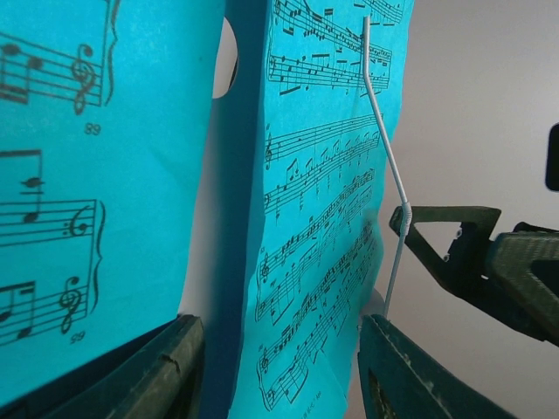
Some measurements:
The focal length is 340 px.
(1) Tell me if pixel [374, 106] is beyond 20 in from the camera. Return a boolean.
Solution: False
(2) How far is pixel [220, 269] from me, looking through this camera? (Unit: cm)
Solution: It's about 10.7 cm away.
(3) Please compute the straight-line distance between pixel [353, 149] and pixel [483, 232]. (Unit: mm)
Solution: It comes to 117 mm.
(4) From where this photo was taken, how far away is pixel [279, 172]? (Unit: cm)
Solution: Somewhere near 11.5 cm.
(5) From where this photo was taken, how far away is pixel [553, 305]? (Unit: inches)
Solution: 5.1 in or so.
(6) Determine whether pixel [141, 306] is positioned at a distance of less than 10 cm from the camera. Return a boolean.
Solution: True
